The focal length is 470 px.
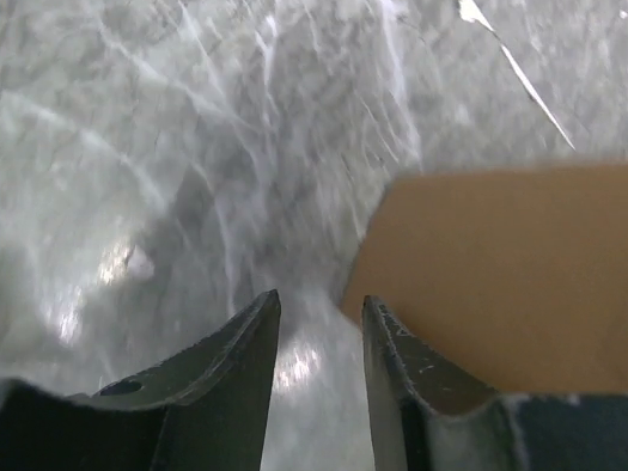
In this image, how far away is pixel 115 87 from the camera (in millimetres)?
172

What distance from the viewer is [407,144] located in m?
0.202

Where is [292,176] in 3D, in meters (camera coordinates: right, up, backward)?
(-0.008, 0.024, -0.190)

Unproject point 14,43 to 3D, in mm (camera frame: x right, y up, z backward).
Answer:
(-100, 65, -164)

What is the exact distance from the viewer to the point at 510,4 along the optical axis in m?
0.213

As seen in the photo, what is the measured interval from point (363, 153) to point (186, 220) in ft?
0.251

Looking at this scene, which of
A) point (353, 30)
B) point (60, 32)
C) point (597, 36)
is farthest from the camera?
point (597, 36)

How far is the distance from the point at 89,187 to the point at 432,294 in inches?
4.96

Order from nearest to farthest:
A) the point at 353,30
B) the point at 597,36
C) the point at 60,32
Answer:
the point at 60,32, the point at 353,30, the point at 597,36

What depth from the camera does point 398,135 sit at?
201 millimetres

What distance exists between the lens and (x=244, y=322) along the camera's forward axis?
0.382 feet

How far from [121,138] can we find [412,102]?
0.386ft

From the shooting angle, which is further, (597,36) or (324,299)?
(597,36)

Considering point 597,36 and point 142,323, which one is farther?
point 597,36

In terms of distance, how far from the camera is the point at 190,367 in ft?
0.288

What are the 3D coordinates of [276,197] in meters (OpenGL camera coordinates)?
(-0.015, 0.015, -0.188)

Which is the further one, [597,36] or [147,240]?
[597,36]

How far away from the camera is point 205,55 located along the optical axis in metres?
0.179

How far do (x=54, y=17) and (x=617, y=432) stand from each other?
0.643 feet

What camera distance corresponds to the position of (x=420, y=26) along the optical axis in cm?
20.1

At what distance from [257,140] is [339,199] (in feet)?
0.132

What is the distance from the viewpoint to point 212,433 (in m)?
0.076

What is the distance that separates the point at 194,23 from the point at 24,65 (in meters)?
0.059
